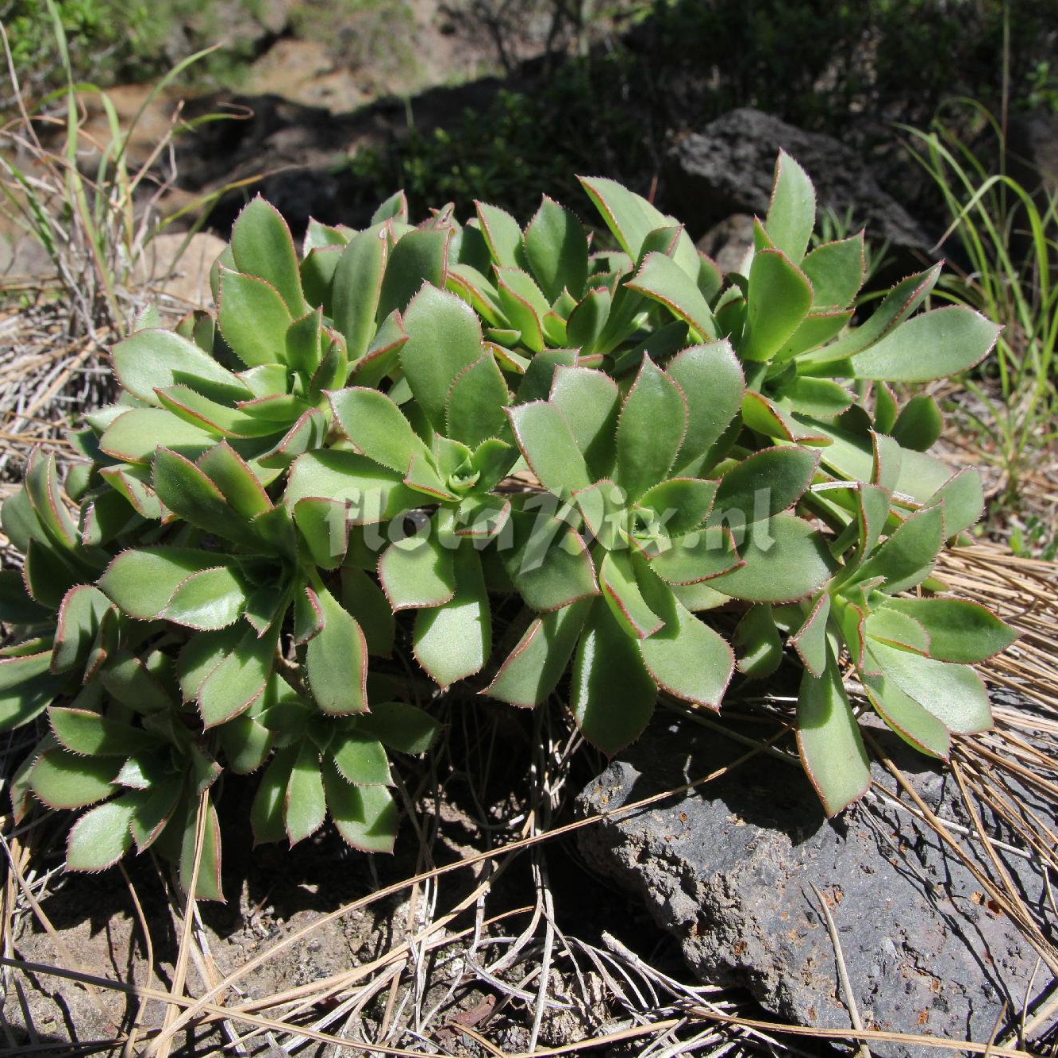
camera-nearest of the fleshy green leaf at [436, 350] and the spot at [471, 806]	fleshy green leaf at [436, 350]
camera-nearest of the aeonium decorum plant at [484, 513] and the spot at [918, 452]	aeonium decorum plant at [484, 513]
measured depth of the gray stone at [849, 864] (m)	0.372
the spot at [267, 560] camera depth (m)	0.365
